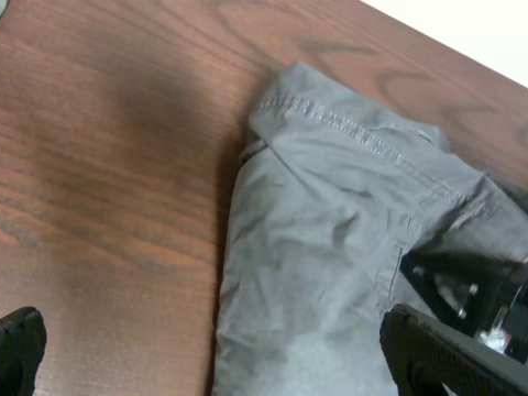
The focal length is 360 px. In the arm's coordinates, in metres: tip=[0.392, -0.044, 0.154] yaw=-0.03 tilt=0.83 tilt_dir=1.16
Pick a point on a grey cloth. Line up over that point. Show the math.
Grey cloth: pixel (355, 188)
Where the gripper would land: (121, 312)
Error right in the image ≈ 0.182 m
Error up in the image ≈ 0.103 m
Image right, in the arm's axes = (cos(yaw), sin(yaw)) = (cos(-0.03), sin(-0.03)) = (1.000, -0.030)
Image up, in the arm's axes = (-sin(yaw), cos(yaw)) = (0.030, 1.000)
Move = error right × image right + error up × image up = 0.182 × (1.000, -0.030) + 0.103 × (0.030, 1.000) = (0.185, 0.098) m
New position = tip + move = (0.392, -0.044) + (0.185, 0.098) = (0.577, 0.054) m
Length of the move = √(0.185² + 0.098²) = 0.209 m
Lined up before the move (within 0.02 m)? 0.209 ≥ 0.02, so no
